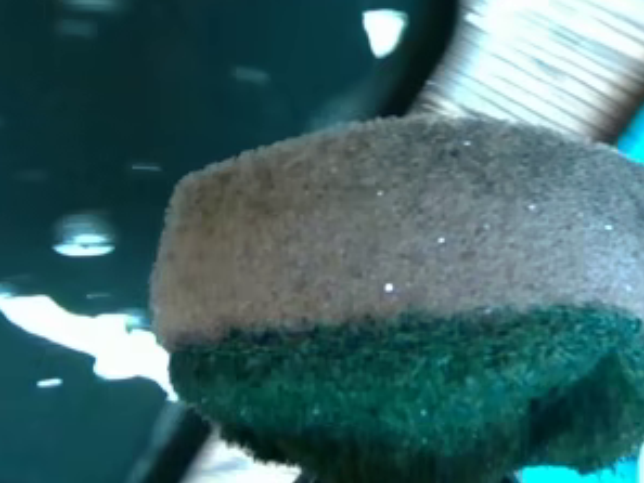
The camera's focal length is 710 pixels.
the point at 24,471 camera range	281 millimetres.
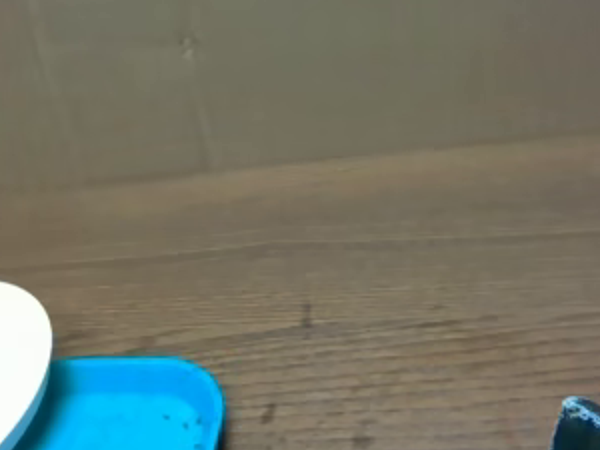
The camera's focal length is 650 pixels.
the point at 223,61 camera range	590 millimetres.
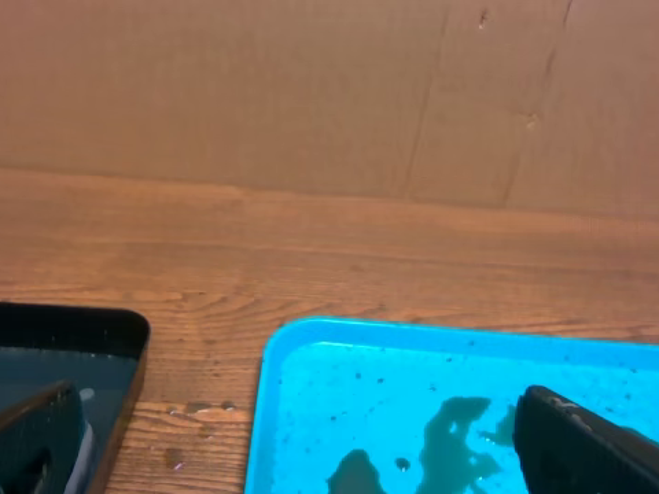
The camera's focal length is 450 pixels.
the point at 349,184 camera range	612 millimetres.
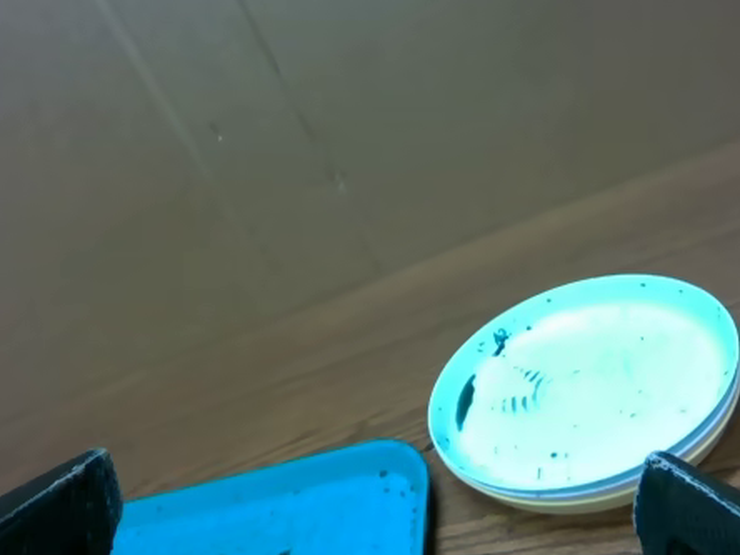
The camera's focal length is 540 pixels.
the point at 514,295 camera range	482 millimetres.
